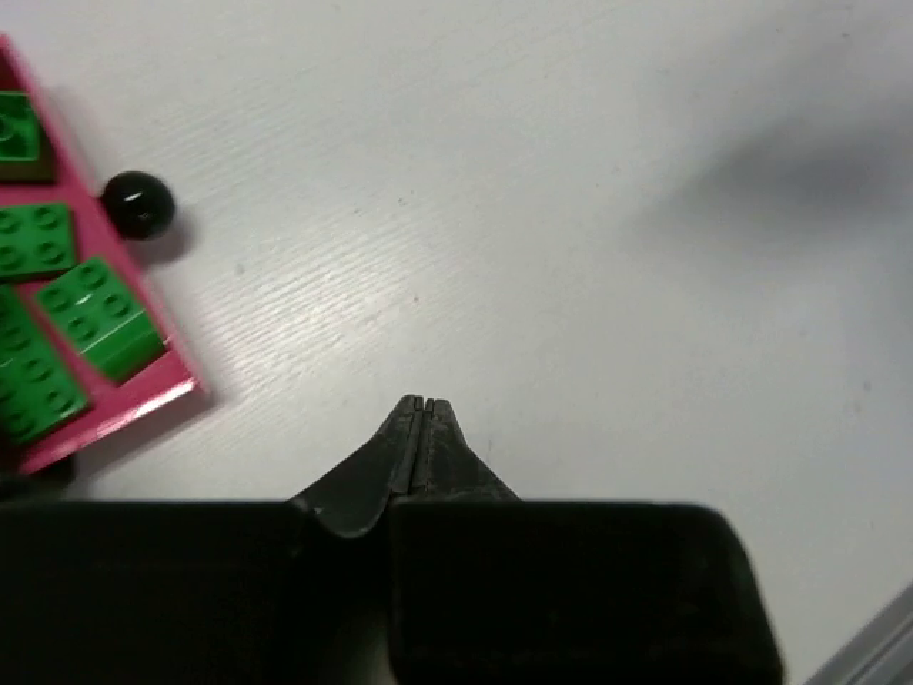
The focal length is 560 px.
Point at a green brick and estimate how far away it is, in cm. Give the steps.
Pixel: (90, 306)
Endpoints: (65, 274), (141, 368)
Span in pixels = sqrt((141 - 65)^2 + (368 - 274)^2) = 121 px
Real span ≈ 4.9 cm
Depth = focal length * real span / span in pixels = 560 * 4.9 / 121 = 22.7 cm
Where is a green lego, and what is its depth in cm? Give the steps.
Pixel: (36, 231)
Endpoints: (33, 206), (39, 274)
Span in pixels = sqrt((39 - 33)^2 + (274 - 206)^2) = 68 px
Real span ≈ 2.9 cm
Depth = focal length * real span / span in pixels = 560 * 2.9 / 68 = 23.9 cm
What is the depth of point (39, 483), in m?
0.215
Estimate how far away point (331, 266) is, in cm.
28.2
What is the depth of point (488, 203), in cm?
30.1
